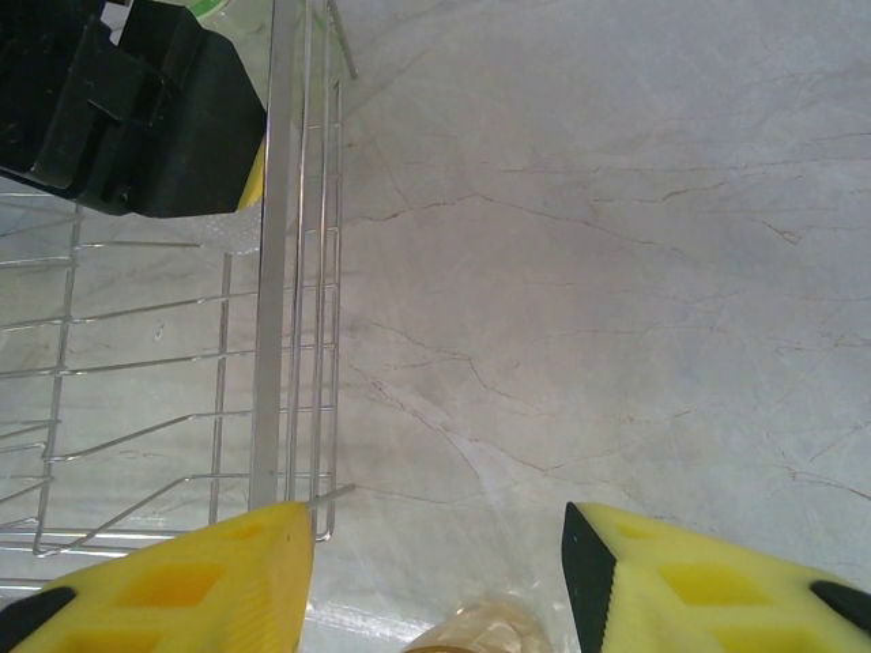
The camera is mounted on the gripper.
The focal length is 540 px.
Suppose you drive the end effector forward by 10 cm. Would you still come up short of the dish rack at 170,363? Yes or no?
Yes.
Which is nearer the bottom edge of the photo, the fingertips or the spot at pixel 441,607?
The spot at pixel 441,607.
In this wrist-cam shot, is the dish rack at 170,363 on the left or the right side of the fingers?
left
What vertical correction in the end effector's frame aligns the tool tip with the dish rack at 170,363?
8.4 cm down.
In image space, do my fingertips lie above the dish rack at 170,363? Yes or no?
No.
